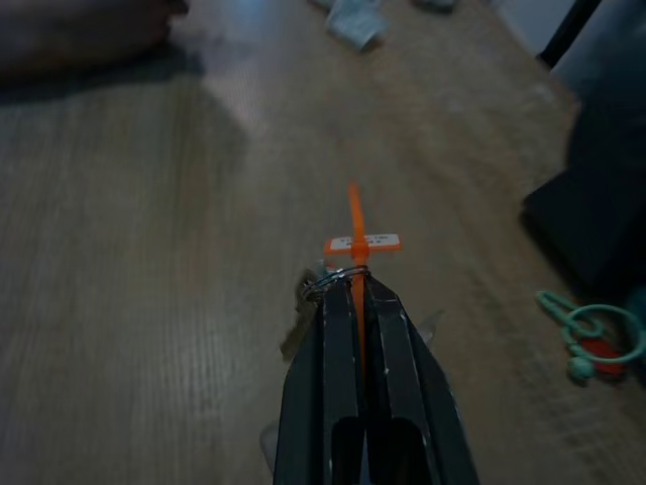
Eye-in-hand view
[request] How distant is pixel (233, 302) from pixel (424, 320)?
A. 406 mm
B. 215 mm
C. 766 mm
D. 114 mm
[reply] D
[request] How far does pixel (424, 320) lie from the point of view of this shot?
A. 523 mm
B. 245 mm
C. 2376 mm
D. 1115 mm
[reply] B
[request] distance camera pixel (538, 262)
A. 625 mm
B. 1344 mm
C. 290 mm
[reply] C
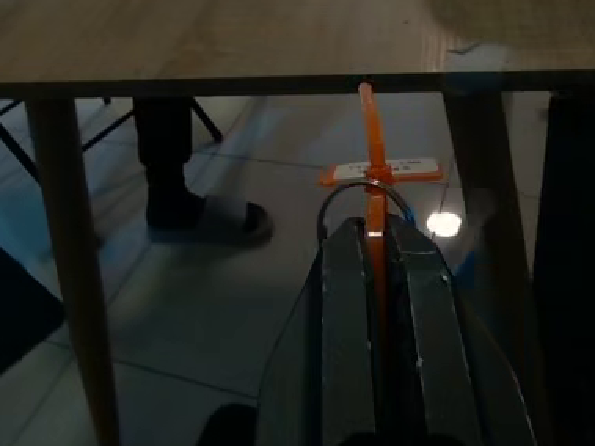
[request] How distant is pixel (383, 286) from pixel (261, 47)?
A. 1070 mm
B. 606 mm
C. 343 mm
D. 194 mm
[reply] C
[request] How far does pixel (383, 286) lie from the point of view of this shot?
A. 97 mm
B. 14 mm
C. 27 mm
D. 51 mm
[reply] A
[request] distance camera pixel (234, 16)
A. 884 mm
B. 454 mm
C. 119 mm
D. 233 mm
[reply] B
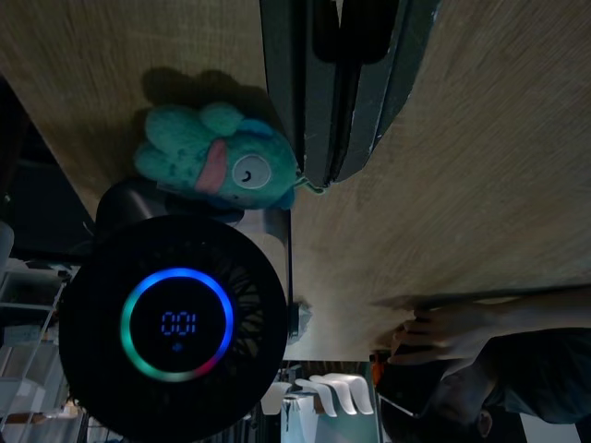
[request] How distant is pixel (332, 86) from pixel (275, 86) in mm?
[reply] 12 mm
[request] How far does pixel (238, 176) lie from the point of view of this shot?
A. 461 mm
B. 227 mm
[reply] B
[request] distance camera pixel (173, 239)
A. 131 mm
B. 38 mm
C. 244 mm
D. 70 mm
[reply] C
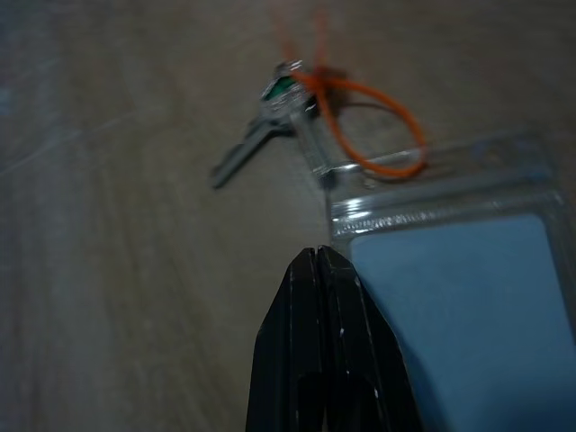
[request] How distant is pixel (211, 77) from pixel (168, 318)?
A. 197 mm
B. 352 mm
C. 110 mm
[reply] C
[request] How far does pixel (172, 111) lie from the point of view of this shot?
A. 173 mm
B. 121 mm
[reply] A
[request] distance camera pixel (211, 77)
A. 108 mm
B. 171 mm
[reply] B
